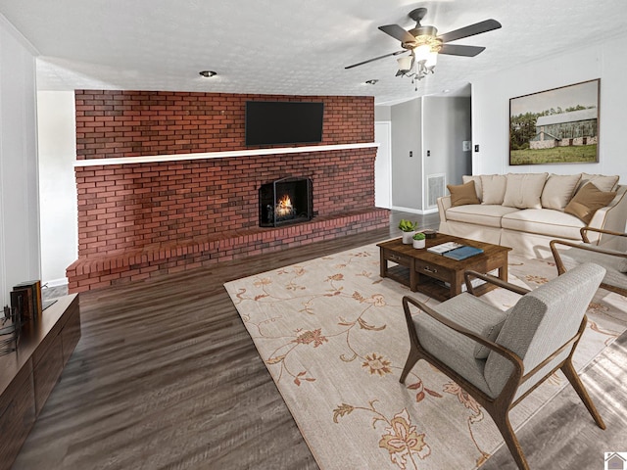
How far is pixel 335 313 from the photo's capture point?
113 inches

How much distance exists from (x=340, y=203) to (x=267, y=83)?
249 centimetres

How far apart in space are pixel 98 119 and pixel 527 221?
5.52 m

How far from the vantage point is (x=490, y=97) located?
549 centimetres

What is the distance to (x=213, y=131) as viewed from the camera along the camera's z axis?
4941 mm

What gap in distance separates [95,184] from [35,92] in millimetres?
1491

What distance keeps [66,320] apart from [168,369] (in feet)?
2.49

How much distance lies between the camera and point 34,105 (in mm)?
2951

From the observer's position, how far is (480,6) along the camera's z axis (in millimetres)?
2711

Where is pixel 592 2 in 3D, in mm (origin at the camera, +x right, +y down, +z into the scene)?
(2363, -1973, 2822)

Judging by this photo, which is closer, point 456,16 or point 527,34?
point 456,16

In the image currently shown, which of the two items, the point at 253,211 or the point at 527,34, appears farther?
the point at 253,211

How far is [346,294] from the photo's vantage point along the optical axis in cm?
327

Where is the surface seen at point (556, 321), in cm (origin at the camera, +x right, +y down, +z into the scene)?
(96, 34, 131)

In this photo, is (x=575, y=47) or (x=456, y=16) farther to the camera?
(x=575, y=47)

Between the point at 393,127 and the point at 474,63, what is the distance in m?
3.23

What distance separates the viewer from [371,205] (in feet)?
21.7

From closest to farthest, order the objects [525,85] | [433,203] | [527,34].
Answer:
[527,34], [525,85], [433,203]

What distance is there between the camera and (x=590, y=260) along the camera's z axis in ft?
8.91

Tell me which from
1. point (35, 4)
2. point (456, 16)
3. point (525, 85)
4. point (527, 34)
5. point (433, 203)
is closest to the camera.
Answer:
point (35, 4)

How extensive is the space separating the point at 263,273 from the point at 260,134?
2.38m

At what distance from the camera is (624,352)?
2.13 metres

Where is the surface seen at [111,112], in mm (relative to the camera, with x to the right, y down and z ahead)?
(-2619, -1592, 4309)
